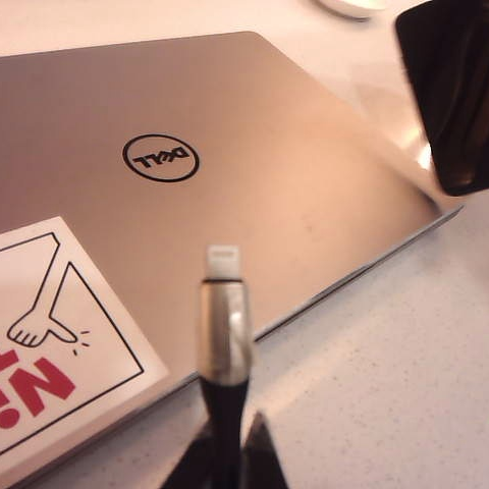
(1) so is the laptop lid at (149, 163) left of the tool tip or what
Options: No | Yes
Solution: Yes
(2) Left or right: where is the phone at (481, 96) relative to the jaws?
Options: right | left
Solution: right
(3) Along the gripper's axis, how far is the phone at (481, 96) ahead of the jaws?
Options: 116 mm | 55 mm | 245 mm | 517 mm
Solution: 245 mm
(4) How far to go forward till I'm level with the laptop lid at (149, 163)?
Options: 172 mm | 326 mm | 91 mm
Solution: 172 mm
